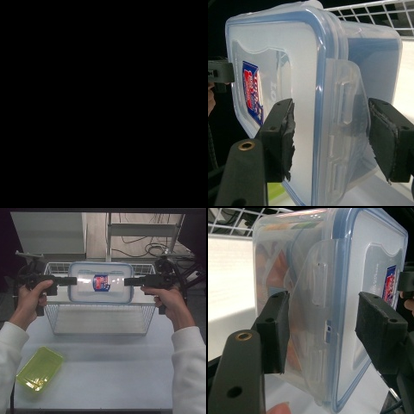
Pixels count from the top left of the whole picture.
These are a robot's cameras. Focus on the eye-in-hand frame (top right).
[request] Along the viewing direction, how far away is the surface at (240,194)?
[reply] 0.048 m.
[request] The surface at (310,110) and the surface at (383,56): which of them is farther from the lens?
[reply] The surface at (383,56).
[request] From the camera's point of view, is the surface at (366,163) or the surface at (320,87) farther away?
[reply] The surface at (366,163).
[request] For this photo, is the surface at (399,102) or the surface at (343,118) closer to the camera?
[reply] The surface at (343,118).
